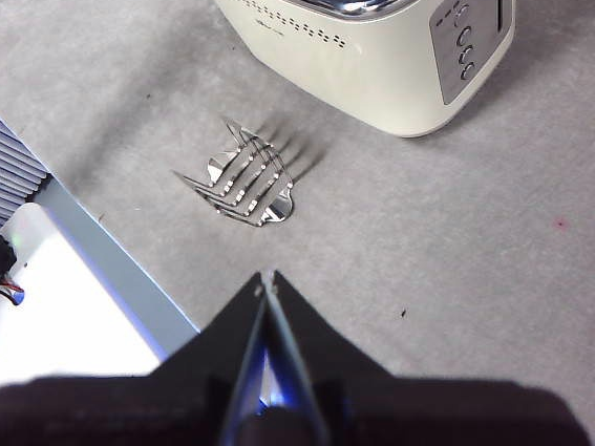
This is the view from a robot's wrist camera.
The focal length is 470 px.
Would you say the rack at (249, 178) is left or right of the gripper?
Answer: left
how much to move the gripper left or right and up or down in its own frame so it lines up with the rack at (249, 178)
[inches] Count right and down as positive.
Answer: [-1, 4]
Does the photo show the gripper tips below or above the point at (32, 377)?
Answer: above
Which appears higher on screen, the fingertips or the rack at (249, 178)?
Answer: the rack at (249, 178)
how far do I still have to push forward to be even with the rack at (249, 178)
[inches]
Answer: 14
